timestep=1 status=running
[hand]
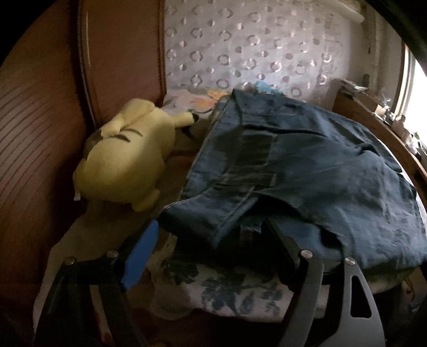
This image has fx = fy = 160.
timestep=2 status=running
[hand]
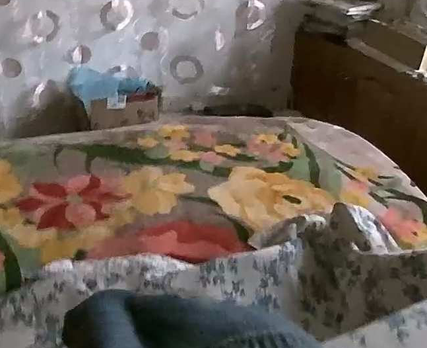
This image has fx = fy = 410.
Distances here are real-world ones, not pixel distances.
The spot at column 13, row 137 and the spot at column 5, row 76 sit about 28.9 centimetres from each other.
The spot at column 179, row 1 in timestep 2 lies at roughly 177.8 centimetres from the camera.
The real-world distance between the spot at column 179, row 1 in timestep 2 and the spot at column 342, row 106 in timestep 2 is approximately 90.6 centimetres.
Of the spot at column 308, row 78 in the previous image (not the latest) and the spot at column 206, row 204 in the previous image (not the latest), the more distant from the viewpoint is the spot at column 308, row 78 in the previous image (not the latest).
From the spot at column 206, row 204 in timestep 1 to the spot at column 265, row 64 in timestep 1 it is 212.8 centimetres.
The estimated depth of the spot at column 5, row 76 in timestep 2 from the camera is 153.9 centimetres.
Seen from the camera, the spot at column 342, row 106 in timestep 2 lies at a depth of 196.1 centimetres.
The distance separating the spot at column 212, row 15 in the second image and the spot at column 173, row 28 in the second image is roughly 19.8 centimetres.
